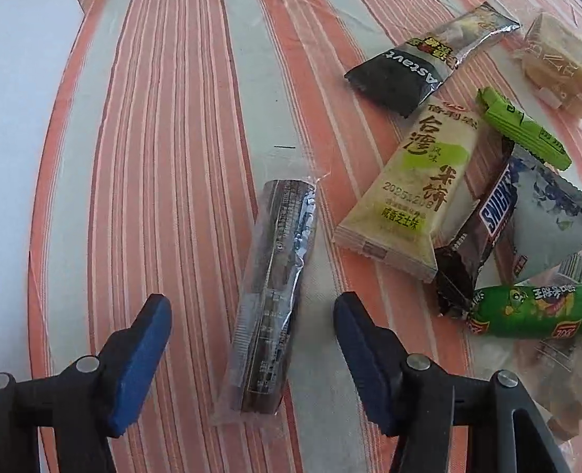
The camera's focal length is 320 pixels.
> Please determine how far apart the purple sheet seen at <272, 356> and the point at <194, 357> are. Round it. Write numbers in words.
Can't see any purple sheet
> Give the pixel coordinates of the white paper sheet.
No white paper sheet in view
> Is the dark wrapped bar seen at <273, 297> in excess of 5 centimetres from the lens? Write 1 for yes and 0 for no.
1
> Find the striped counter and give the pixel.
<167, 118>
